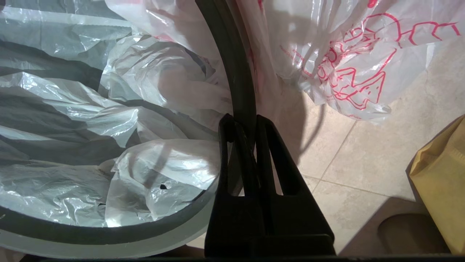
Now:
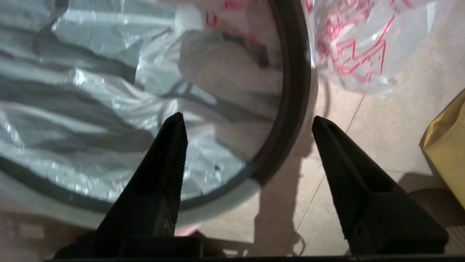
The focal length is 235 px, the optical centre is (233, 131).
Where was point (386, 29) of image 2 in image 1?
[387, 61]
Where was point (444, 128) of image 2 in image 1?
[431, 158]
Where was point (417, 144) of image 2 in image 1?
[404, 170]
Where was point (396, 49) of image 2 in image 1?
[394, 81]
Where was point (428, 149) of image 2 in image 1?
[413, 176]
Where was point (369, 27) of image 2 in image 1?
[371, 59]
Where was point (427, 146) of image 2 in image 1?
[413, 173]
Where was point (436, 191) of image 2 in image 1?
[418, 216]
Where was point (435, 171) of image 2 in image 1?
[418, 197]
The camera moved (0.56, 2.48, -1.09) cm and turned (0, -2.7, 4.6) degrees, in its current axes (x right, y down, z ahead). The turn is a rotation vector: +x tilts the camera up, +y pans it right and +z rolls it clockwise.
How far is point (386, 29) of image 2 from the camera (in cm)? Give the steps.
Match in image 1: (387, 61)
Lens distortion: small
Without the rotation = (387, 61) rotated by (0, 2.7, -4.6) degrees = (397, 46)
Disparity in y = 46 - 29 = 17 px
Pixels from centre = 46 - 131 = -85 px
Depth = (focal length * move down - pixels from centre * move ahead) / disparity = (235 * 2.48 - (-85) * (-1.09)) / 17 = (582.8 - 92.65) / 17 = 490.15 / 17 = 28.8 cm
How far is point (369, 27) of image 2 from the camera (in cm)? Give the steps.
Match in image 1: (371, 59)
Lens distortion: small
Without the rotation = (371, 59) rotated by (0, 2.7, -4.6) degrees = (380, 45)
Disparity in y = 45 - 27 = 18 px
Pixels from centre = 45 - 131 = -86 px
Depth = (focal length * move down - pixels from centre * move ahead) / disparity = (235 * 2.48 - (-86) * (-1.09)) / 18 = (582.8 - 93.74) / 18 = 489.06 / 18 = 27.2 cm
